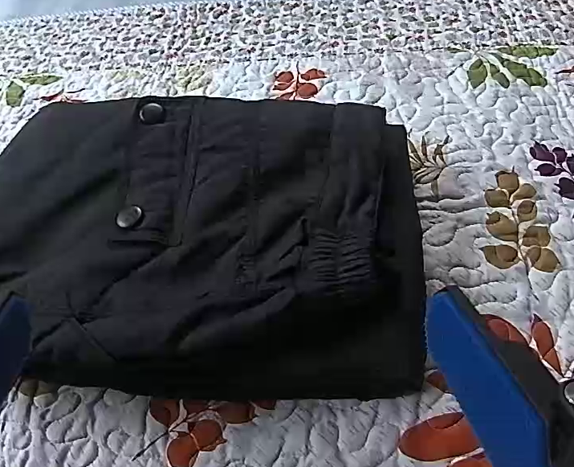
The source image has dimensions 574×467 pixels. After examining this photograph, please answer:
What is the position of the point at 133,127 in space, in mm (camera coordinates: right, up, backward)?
(-113, 77, -348)

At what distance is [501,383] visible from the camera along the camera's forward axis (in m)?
0.092

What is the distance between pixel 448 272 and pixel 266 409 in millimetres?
152

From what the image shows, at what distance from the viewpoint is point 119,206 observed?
0.316 m

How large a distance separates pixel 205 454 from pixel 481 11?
1.835 feet

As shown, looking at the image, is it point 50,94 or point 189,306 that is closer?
point 189,306

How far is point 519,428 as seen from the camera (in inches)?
3.26

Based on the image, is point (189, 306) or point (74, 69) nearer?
point (189, 306)

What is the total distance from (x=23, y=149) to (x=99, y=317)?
179mm

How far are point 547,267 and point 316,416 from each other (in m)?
0.188

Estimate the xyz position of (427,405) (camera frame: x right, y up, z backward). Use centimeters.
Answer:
(8.4, -10.3, -27.4)

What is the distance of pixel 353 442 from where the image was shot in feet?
0.878

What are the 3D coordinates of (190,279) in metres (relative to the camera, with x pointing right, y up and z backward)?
(-0.055, -0.027, -0.281)

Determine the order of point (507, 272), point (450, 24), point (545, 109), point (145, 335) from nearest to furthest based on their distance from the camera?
point (145, 335), point (507, 272), point (545, 109), point (450, 24)

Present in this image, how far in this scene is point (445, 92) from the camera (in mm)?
452

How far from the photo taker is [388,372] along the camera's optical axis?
0.266 m

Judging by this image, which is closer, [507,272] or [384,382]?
[384,382]

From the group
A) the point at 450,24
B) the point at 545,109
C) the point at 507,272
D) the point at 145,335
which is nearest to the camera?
the point at 145,335

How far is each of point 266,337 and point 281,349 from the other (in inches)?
0.57

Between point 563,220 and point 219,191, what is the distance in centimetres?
25.8

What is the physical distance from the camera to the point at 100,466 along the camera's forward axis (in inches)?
10.71

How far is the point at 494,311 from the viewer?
30.8 centimetres

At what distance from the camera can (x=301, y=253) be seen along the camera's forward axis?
0.283 metres
